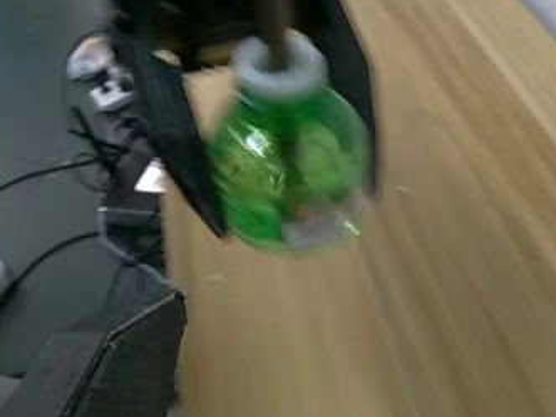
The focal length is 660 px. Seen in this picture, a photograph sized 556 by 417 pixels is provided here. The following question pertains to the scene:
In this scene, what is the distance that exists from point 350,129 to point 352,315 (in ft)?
0.510

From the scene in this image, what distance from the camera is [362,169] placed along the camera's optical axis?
0.189 metres

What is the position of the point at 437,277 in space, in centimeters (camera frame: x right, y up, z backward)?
(8.2, -3.5, -32.8)

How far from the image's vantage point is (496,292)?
12.40 inches

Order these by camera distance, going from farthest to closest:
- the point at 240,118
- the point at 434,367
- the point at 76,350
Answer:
the point at 434,367 > the point at 240,118 > the point at 76,350

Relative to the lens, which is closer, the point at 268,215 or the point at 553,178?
the point at 268,215

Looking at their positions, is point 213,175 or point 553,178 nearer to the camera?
point 213,175

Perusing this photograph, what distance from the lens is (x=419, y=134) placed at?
1.348 ft

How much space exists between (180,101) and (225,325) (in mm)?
165

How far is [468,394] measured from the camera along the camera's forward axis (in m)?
0.278

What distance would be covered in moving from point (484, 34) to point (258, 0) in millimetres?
343

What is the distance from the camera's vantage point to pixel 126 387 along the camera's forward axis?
8.2 centimetres

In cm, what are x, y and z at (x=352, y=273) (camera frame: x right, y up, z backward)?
(3.9, -3.4, -33.9)

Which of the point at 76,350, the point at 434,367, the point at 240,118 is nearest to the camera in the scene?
the point at 76,350

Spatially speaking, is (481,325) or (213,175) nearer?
(213,175)

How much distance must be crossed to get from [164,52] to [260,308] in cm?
16.0

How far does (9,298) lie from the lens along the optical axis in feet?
3.918

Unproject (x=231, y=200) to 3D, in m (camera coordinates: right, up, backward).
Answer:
(-0.012, 0.002, -0.187)

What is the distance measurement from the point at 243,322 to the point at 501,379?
128mm

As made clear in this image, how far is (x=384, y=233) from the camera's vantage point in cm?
35.5

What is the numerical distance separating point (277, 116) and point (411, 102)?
0.279 meters

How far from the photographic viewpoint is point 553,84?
428 millimetres

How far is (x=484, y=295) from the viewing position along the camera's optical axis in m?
0.314
